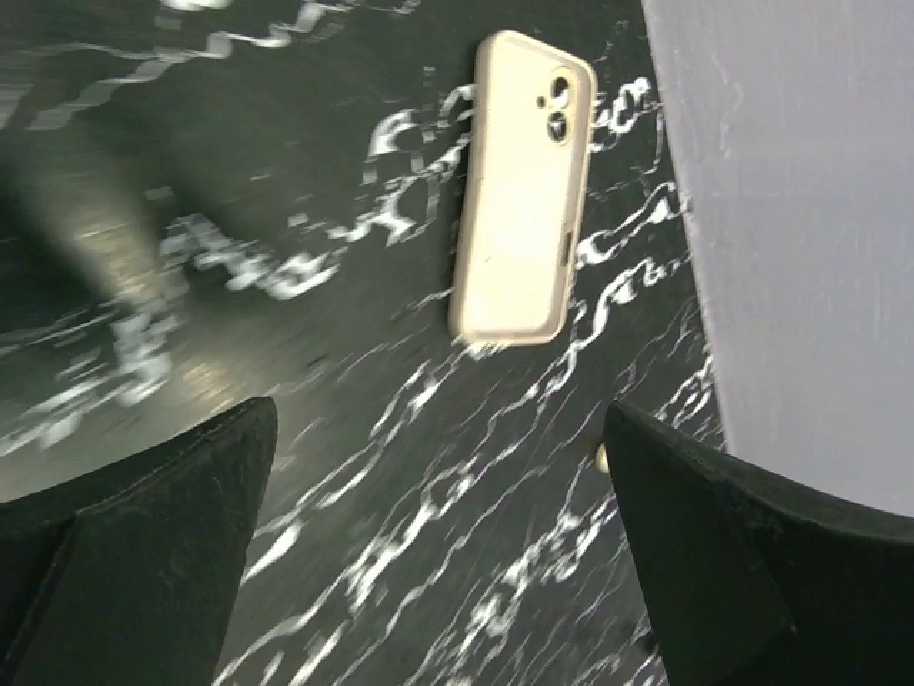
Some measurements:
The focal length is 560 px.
Work out how long the phone is. A rough figure will do. 16 cm
I want to know how far the phone is from the camera. A rough figure will do. 29 cm
